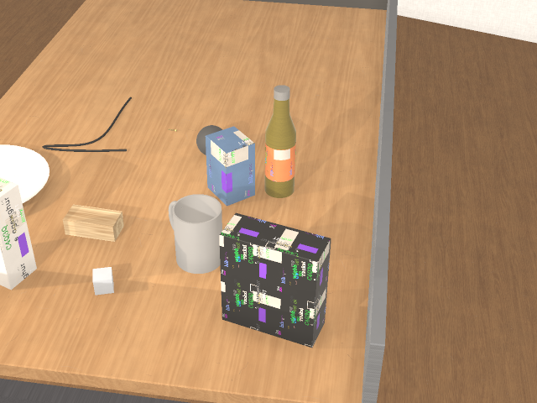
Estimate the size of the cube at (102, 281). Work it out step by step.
Real span ≈ 4.4 cm
Opposite edges: (101, 267), (104, 293)
Span in the image = √((104 - 101)² + (293 - 267)²) = 26 px
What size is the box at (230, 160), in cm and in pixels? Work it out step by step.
Real span ≈ 15.0 cm
Opposite edges: (230, 128), (230, 204)
Span in the image = 204 - 128 = 76 px
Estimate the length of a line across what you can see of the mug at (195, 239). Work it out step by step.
Real span ≈ 14.0 cm
Opposite edges: (195, 194), (195, 273)
Span in the image = 273 - 194 = 79 px
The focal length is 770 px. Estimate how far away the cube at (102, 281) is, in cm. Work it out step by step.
Depth = focal length · real span / span in the image = 770 · 4.4 / 26 = 130.3 cm
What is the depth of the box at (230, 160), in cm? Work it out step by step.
Depth = focal length · real span / span in the image = 770 · 15.0 / 76 = 152.0 cm
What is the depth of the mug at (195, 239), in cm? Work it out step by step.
Depth = focal length · real span / span in the image = 770 · 14.0 / 79 = 136.5 cm
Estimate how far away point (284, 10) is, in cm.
230.4
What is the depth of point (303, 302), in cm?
118.5
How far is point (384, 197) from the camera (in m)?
1.305
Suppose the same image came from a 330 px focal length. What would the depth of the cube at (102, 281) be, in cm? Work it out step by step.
Depth = focal length · real span / span in the image = 330 · 4.4 / 26 = 55.8 cm
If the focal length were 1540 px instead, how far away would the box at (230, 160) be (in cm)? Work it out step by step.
Depth = focal length · real span / span in the image = 1540 · 15.0 / 76 = 303.9 cm
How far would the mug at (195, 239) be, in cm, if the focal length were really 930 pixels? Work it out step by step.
Depth = focal length · real span / span in the image = 930 · 14.0 / 79 = 164.8 cm
